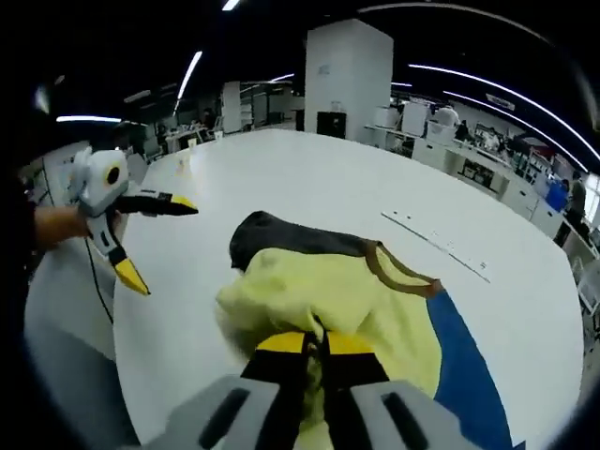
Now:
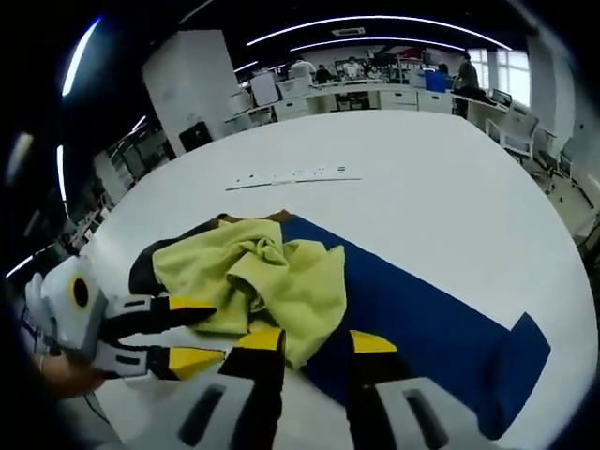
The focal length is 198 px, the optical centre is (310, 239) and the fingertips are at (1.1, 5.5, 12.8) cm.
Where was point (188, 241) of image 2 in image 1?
[350, 260]
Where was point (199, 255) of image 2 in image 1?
[360, 281]
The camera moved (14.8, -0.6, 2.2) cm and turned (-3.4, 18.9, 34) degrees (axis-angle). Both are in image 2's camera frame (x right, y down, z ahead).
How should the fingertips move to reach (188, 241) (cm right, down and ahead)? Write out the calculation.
In image 1: (350, 260)
Lens distortion: too large to triangulate
Estimated depth ≈ 24.0 cm
Right of the camera ≈ -17.1 cm
Down from the camera ≈ 0.2 cm
From the fingertips = (right, down, depth) − fingertips = (-17.1, 0.2, 24.0) − (1.1, 5.5, 12.8) = (-18.2, -5.3, 11.2) cm
Between the fingers? no
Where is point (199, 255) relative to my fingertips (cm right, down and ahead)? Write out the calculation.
In image 1: (360, 281)
Lens distortion: too large to triangulate
Estimated depth ≈ 22.2 cm
Right of the camera ≈ -14.1 cm
Down from the camera ≈ 2.0 cm
From the fingertips = (right, down, depth) − fingertips = (-14.1, 2.0, 22.2) − (1.1, 5.5, 12.8) = (-15.2, -3.5, 9.4) cm
Between the fingers? no
